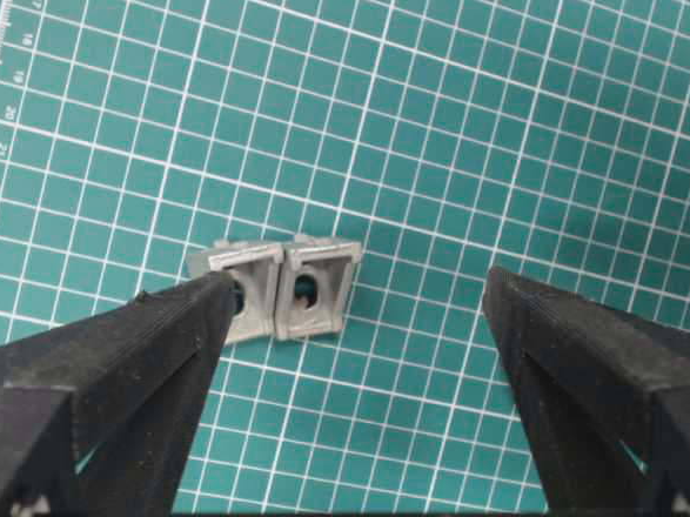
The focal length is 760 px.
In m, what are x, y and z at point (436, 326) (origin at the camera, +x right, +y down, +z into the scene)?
(0.028, 0.021, 0.236)

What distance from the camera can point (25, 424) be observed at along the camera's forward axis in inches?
3.18

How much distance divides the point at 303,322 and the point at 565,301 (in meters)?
0.110

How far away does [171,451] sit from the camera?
0.124m

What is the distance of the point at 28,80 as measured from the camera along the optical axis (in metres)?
0.206

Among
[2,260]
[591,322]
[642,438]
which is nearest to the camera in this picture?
[642,438]

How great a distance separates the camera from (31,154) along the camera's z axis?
0.208m

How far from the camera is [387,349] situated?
0.768 feet

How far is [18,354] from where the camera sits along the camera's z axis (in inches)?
3.96

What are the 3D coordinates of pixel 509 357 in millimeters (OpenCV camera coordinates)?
(31, 18, 142)

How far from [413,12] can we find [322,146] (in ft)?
0.155

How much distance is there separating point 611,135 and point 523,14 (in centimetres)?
4.7

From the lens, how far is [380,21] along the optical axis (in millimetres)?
222

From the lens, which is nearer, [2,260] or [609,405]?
[609,405]

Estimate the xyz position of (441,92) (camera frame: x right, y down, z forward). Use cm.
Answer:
(2.9, -4.9, 22.8)

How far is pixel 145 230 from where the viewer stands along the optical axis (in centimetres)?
21.7

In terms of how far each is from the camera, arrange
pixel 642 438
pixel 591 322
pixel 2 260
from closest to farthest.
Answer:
pixel 642 438 → pixel 591 322 → pixel 2 260

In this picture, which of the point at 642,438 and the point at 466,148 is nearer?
the point at 642,438

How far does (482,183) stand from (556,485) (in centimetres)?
12.9

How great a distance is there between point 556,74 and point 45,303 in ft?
0.540

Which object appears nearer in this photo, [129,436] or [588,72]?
[129,436]

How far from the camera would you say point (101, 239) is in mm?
214

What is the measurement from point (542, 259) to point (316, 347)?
0.076 m
